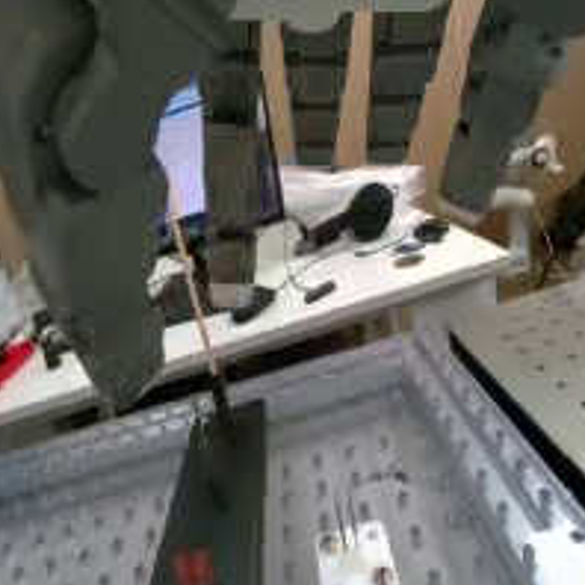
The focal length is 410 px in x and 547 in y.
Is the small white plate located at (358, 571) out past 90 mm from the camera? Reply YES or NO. YES
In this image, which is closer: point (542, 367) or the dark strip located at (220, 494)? the dark strip located at (220, 494)
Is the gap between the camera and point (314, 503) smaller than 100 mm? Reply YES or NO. NO
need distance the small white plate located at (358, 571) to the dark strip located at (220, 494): 113 mm
